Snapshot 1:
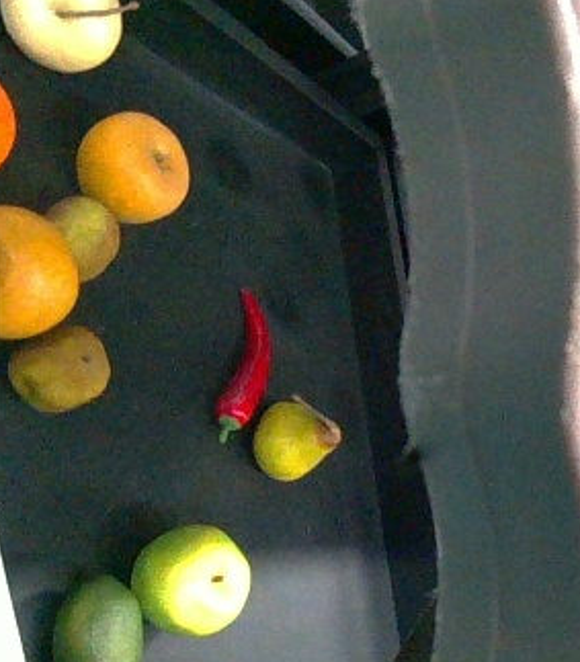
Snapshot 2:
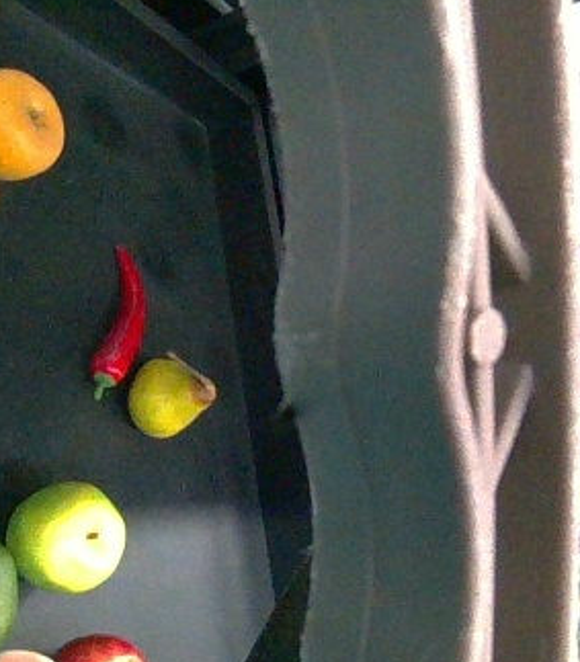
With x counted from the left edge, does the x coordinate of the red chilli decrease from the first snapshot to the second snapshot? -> yes
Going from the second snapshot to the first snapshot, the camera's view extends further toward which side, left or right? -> left
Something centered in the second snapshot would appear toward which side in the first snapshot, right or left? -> right
